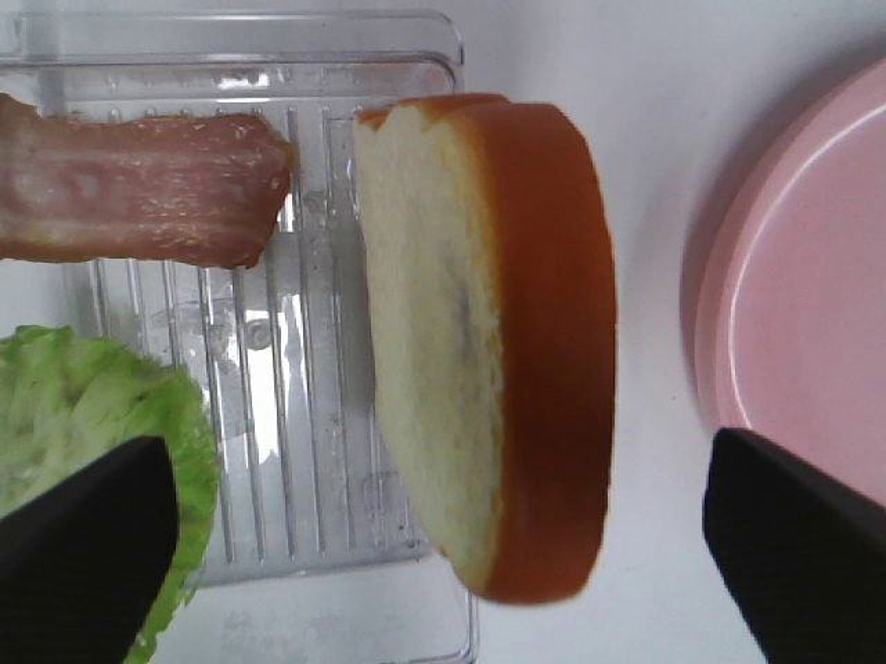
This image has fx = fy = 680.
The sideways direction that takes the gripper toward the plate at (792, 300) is right.
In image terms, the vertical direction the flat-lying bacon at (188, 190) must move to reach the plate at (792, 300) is down.
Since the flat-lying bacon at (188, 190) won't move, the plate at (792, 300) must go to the left in the image to meet it.
